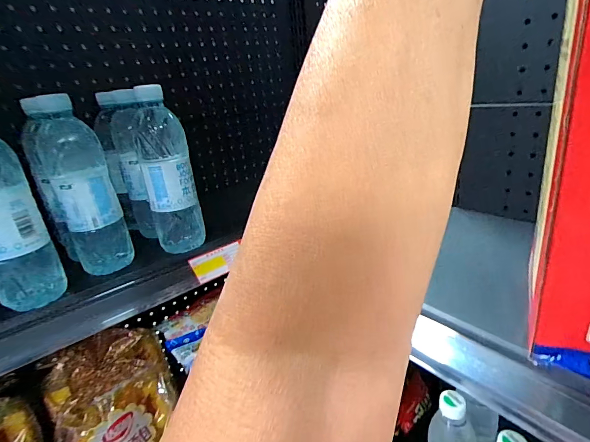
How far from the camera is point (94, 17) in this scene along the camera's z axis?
1.734ft

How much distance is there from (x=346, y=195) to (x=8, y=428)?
0.660m

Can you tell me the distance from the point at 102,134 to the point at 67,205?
0.117 m

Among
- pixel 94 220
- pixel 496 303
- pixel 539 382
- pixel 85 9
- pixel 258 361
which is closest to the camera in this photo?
pixel 258 361

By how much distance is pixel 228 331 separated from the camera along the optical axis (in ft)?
0.378

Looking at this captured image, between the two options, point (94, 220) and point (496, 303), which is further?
point (94, 220)

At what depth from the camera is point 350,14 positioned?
0.388ft

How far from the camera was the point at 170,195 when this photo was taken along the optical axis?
0.437 m

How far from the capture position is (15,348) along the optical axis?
0.331m

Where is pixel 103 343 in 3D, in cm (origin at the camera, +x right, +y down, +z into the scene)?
(-31.5, 20.3, 56.0)

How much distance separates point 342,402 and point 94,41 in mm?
638

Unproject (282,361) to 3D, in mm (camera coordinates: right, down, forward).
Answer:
(-4, 46, 112)

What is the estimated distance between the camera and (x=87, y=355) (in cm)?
53.1

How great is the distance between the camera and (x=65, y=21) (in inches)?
19.79

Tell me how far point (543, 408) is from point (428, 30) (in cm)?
26.4

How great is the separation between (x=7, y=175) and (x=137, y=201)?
0.533 feet

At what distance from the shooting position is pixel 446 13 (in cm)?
12.2

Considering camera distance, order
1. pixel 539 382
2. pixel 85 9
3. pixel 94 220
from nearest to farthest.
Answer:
pixel 539 382, pixel 94 220, pixel 85 9

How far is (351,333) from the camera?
12.1cm

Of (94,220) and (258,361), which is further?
(94,220)

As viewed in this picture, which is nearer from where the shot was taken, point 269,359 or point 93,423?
point 269,359

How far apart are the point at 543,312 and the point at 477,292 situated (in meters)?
0.085

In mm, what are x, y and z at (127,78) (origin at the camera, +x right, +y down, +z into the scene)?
(-281, -240, 572)
